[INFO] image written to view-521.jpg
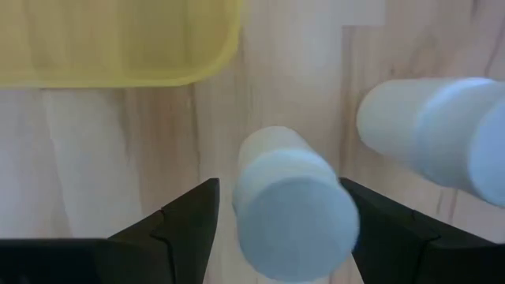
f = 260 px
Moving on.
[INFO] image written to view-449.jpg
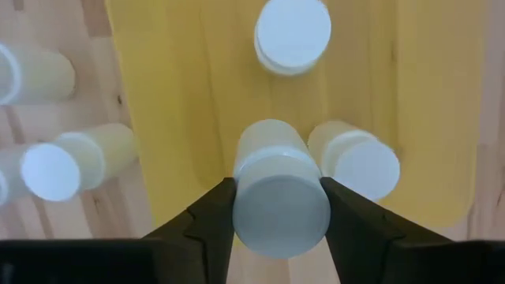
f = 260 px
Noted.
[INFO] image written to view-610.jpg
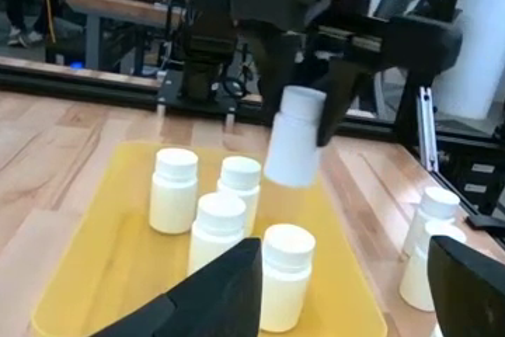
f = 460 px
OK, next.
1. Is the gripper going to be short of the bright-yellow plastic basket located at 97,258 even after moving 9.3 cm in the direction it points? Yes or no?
yes
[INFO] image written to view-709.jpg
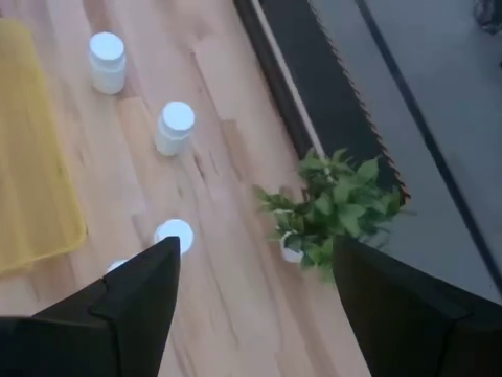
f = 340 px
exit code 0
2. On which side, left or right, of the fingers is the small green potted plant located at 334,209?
Measured against the claw, the small green potted plant located at 334,209 lies right.
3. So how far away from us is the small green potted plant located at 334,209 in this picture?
The camera sees the small green potted plant located at 334,209 at a depth of 32.7 cm.
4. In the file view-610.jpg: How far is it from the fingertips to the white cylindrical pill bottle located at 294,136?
The separation between the fingertips and the white cylindrical pill bottle located at 294,136 measures 22.4 cm.
